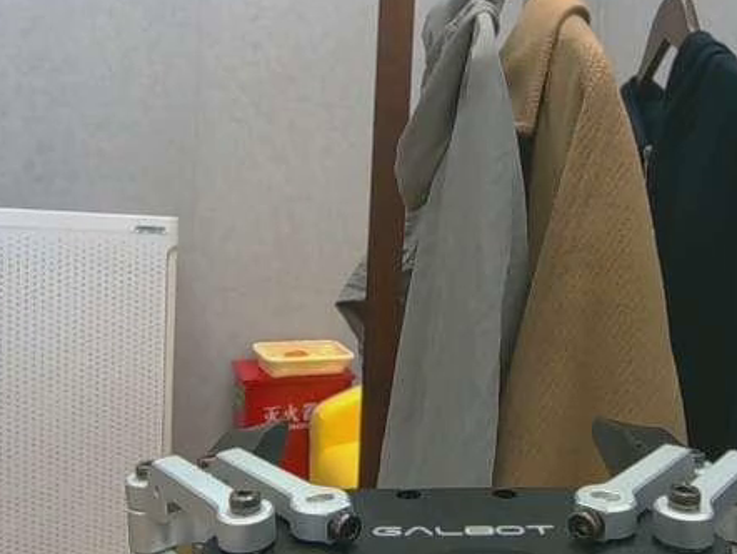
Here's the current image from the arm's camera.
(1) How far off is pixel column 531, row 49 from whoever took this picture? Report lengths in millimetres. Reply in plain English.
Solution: Along the camera's viewing axis, pixel column 531, row 49 is 596 millimetres out.
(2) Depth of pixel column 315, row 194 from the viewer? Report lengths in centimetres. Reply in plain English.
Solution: Pixel column 315, row 194 sits 220 centimetres from the camera.
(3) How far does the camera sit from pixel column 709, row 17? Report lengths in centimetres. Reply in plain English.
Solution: The distance between the lens and pixel column 709, row 17 is 201 centimetres.
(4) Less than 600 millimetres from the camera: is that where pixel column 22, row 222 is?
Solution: no
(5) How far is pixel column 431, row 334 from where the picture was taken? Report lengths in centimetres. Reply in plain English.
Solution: From where the picture was taken, pixel column 431, row 334 is about 53 centimetres away.
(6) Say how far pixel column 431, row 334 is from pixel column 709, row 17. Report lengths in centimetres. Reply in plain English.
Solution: Pixel column 709, row 17 lies at a distance from pixel column 431, row 334 of about 200 centimetres.
